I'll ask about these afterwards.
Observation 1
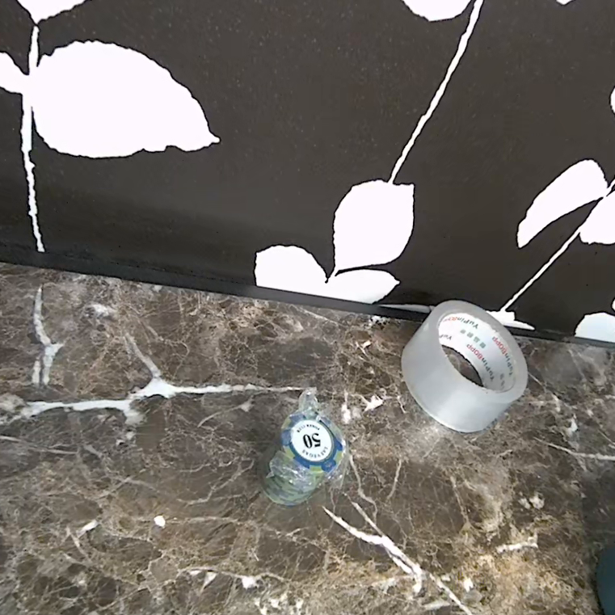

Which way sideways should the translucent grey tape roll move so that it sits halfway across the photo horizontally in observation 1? left
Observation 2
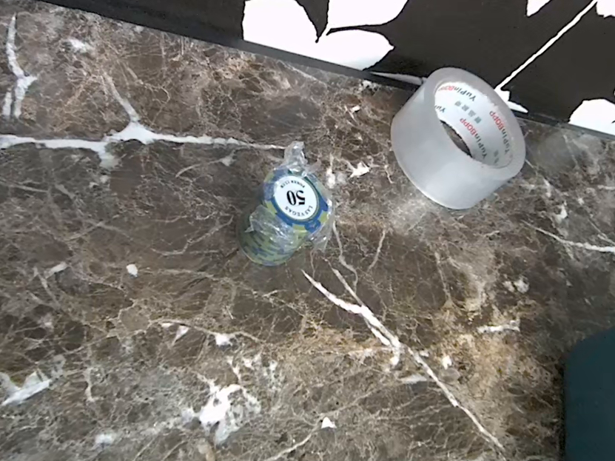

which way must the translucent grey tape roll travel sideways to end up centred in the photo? left
